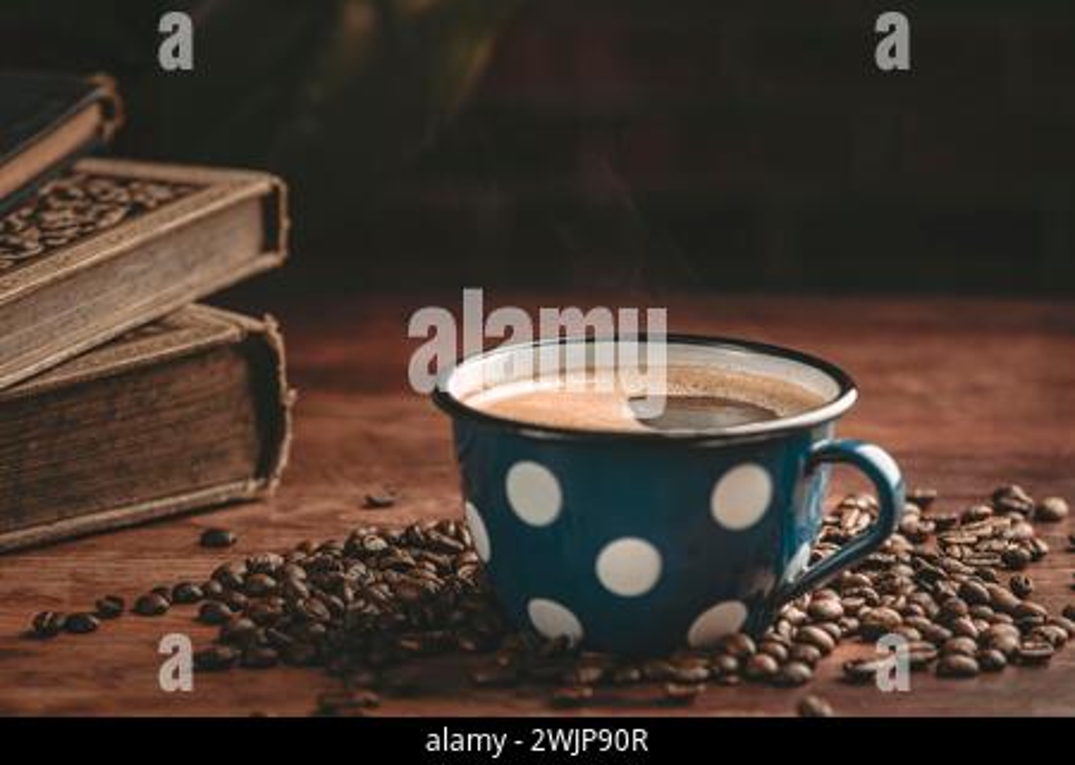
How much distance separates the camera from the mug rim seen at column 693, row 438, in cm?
61.9 cm, roughly.

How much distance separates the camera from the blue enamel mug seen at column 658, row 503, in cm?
62.4 cm, roughly.

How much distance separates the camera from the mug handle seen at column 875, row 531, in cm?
63.9 cm, roughly.

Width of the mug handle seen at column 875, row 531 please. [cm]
Something like 2.4 cm.

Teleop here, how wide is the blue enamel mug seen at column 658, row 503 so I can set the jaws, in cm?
About 9.8 cm.

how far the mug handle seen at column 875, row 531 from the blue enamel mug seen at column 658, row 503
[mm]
approx 53 mm

